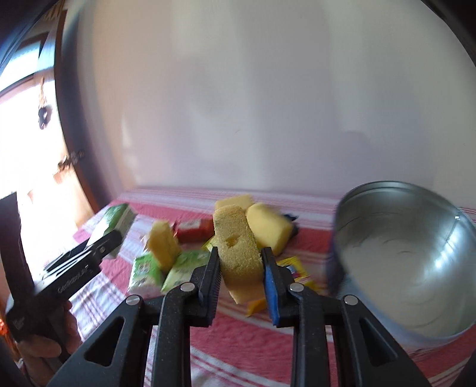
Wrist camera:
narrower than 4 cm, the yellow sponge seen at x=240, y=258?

yes

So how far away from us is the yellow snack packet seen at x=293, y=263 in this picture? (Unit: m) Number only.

0.193

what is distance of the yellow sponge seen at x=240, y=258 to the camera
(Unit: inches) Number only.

4.1

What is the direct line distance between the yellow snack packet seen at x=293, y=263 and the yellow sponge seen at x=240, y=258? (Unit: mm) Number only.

113

